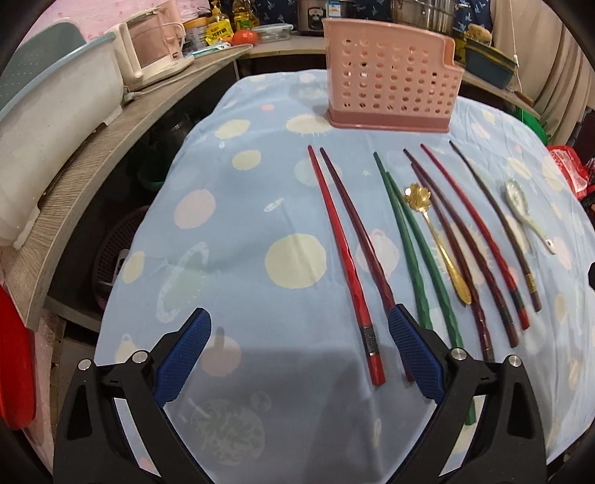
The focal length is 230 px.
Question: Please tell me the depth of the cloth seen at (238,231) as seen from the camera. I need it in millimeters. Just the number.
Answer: 188

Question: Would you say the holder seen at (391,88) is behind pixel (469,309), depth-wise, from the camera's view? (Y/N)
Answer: Y

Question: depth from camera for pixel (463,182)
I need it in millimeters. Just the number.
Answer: 204

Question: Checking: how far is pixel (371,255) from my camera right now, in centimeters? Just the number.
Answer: 16.8

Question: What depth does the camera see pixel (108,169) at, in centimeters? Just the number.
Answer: 19.9

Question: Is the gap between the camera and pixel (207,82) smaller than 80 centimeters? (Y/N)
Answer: Y

